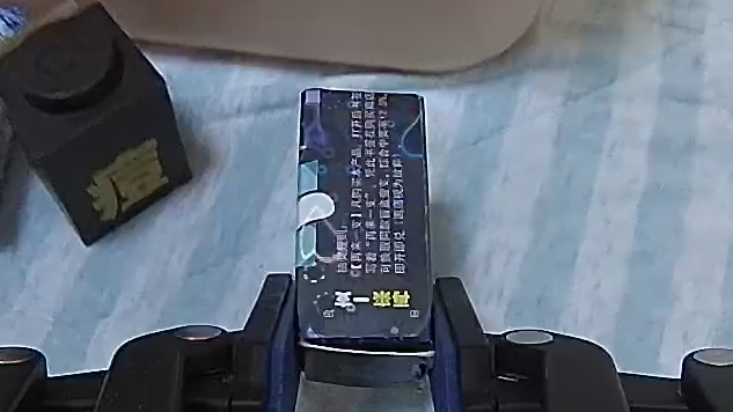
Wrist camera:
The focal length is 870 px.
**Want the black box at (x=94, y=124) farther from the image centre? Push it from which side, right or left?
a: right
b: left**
a

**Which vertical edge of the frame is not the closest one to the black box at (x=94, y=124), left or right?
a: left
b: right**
b

